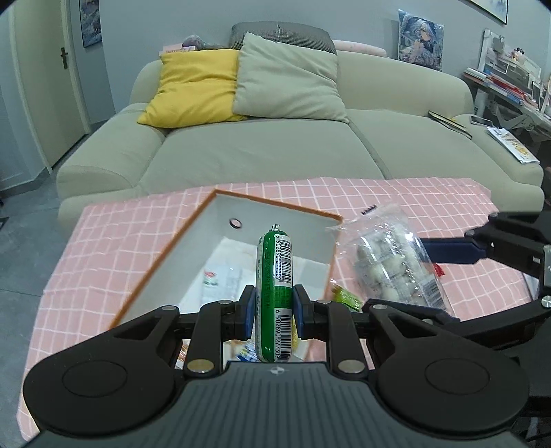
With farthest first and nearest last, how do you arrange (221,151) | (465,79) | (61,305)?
(465,79) > (221,151) > (61,305)

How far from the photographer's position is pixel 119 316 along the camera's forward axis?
0.804 ft

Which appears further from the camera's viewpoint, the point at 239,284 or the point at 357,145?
the point at 357,145

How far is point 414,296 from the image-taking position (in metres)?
0.131

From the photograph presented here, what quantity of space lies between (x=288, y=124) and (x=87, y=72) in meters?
2.441

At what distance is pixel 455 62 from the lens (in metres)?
1.075

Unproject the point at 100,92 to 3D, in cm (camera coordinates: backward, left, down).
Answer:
(-187.9, 180.3, -141.4)

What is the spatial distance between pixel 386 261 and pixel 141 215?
0.540 metres

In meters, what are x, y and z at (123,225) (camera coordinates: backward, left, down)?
(-0.506, 0.343, -0.012)

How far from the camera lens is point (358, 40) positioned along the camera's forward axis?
107.5 cm

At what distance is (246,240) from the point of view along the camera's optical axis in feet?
1.543

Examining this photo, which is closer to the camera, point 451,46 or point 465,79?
point 451,46

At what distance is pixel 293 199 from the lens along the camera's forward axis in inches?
22.61

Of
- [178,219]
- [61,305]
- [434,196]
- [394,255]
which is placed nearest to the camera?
[394,255]

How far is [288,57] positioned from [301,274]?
0.902 meters

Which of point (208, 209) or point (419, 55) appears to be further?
point (419, 55)

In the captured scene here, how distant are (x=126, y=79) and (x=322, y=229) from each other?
1.461 metres

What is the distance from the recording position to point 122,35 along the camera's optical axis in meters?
0.908

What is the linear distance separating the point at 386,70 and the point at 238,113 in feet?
2.739

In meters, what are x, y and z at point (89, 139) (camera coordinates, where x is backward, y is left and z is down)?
(-0.705, 0.677, -0.330)

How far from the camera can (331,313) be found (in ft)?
0.314

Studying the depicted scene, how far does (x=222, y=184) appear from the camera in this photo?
62.5 cm

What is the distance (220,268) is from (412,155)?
73.5 centimetres
